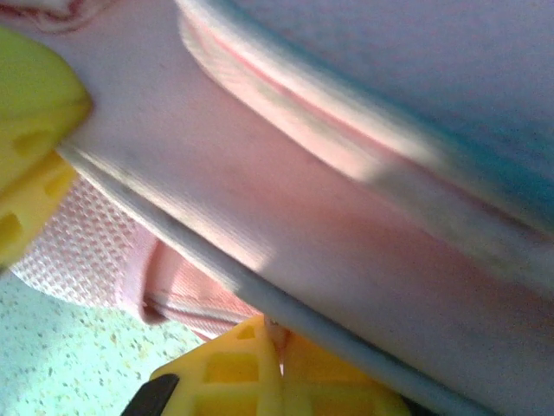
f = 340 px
(1) Report the depth value at the spot at (x=46, y=182). Answer in cm. Return JSON.
Solution: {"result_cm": 6.4}
(2) Compare the depth of the spot at (x=26, y=268) and the spot at (x=9, y=242). Which is farther? Return JSON.
Solution: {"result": "spot at (x=26, y=268)"}
(3) Calculate the distance from the spot at (x=42, y=263) to the spot at (x=134, y=133). Answer in cm. Return JSON.
Solution: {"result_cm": 6.0}
(4) Taking depth into account, what's the distance between the spot at (x=341, y=224) and the spot at (x=26, y=268)? Answer in cm. Return JSON.
Solution: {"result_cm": 9.4}
(5) How do the spot at (x=42, y=263) and the spot at (x=134, y=133) compare, which is closer to the camera? Return JSON.
Solution: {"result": "spot at (x=134, y=133)"}
